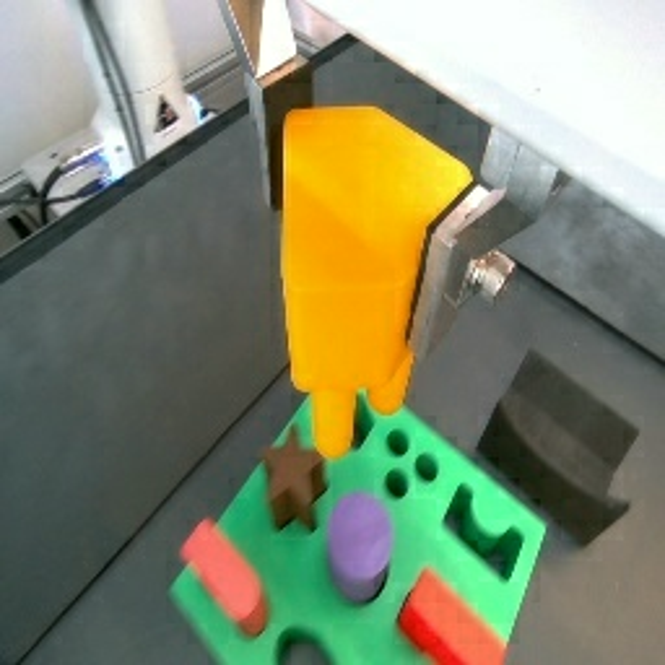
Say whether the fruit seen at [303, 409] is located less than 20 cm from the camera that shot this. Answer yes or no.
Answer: not found
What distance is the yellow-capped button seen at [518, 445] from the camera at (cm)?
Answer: yellow-capped button not found
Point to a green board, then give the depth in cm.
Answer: [292, 541], 34.9 cm
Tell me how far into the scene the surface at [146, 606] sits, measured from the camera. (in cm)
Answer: 37.0
